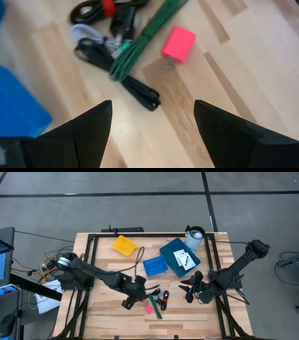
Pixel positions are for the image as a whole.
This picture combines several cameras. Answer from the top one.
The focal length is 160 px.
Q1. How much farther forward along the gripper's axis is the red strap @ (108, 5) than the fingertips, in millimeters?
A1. 155

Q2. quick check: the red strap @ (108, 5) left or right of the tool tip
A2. left

